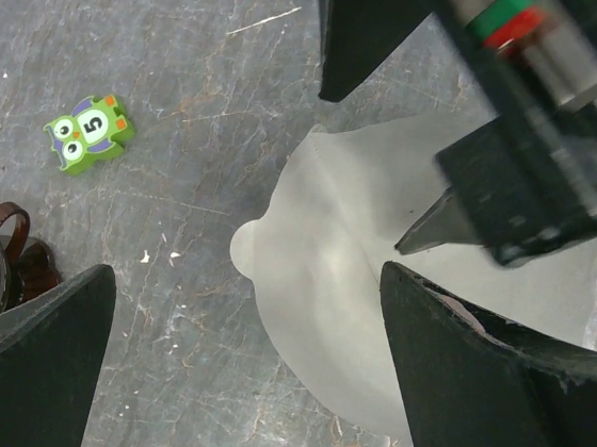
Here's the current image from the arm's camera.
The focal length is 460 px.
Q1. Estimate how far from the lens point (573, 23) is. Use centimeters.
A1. 7.1 centimetres.

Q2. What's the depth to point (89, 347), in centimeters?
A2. 12.1 centimetres.

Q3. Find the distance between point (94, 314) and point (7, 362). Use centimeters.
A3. 4.5 centimetres.

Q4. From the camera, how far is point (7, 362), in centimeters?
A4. 7.9 centimetres.

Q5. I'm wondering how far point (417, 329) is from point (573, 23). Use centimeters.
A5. 7.6 centimetres.

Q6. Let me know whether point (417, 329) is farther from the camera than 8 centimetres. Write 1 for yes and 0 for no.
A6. 1

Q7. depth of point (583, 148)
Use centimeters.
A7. 7.5 centimetres.

